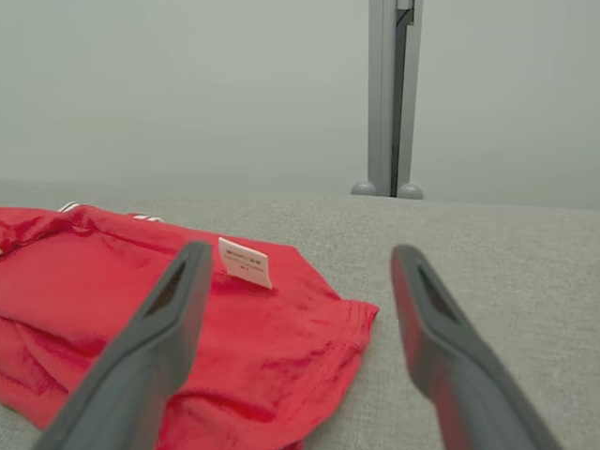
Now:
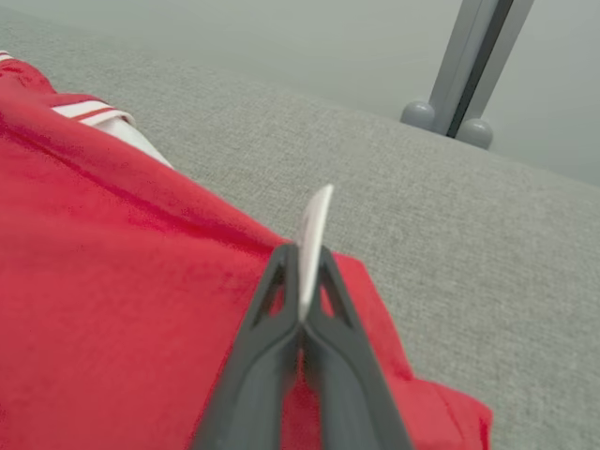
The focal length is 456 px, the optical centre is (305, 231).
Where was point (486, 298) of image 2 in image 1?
[384, 267]
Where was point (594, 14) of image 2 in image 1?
[461, 94]
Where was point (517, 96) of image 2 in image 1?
[429, 161]
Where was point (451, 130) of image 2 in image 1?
[392, 198]
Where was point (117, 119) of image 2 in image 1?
[155, 221]
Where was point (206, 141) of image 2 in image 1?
[209, 225]
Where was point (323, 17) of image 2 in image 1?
[275, 139]
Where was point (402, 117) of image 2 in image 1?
[352, 197]
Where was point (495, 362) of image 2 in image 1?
[389, 292]
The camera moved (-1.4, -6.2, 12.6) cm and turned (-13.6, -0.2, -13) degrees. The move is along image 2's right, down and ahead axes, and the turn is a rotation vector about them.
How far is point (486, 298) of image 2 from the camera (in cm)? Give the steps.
In image 1: (384, 267)
Lens distortion: small
Corrected for the turn = (384, 267) rotated by (13.6, 0.2, 13) degrees = (388, 176)
Disparity in y = 176 - 298 = -122 px
Pixels from centre = 176 - 231 = -55 px
Depth = (focal length * move down - pixels from centre * move ahead) / disparity = (456 * (-6.2) - (-55) * 12.6) / (-122) = (-2827.2 - (-693)) / (-122) = -2134.2 / (-122) = 17.5 cm
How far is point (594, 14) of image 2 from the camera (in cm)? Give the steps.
In image 1: (461, 94)
Lens distortion: too large to triangulate
Depth ~ 42.6 cm
